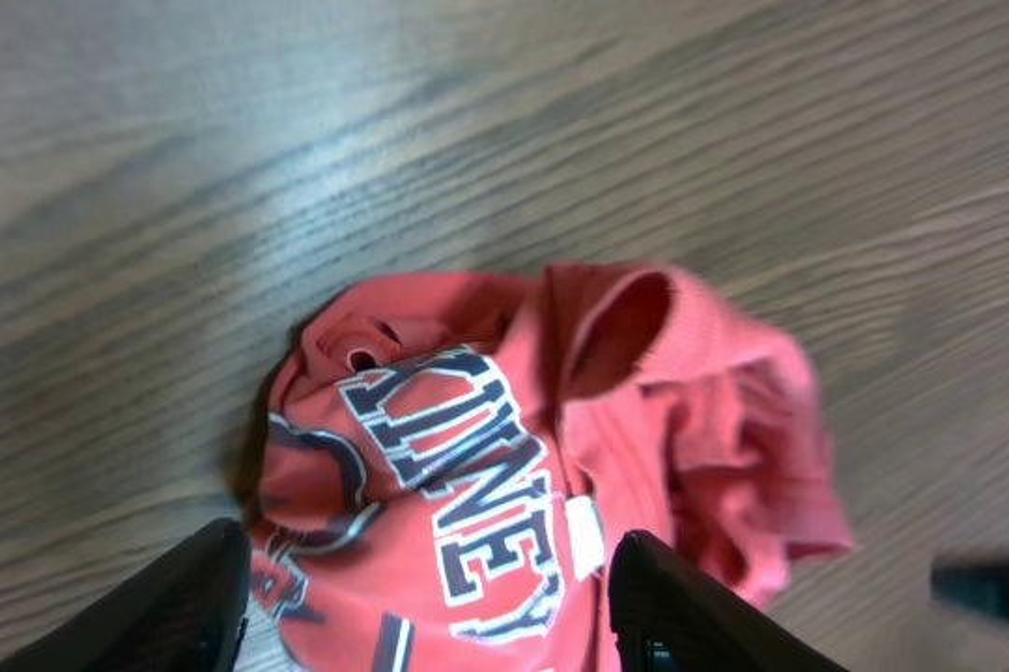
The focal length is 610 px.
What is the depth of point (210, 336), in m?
0.22
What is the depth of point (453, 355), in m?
0.19
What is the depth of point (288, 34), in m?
0.21
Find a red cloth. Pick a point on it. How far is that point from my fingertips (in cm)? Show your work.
Where the fingertips would meet: pixel (429, 552), depth: about 9.5 cm
Red cloth: pixel (490, 394), depth: about 19.0 cm
Forward = object depth - fingertip depth = 19.0 - 9.5 = 9.5 cm
Right of the fingertips: about 1.8 cm
Down from the fingertips: about -1.6 cm
Straight-line distance = sqrt(forward^2 + right^2 + down^2) = sqrt(9.5^2 + 1.8^2 + (-1.6)^2) = 9.8 cm
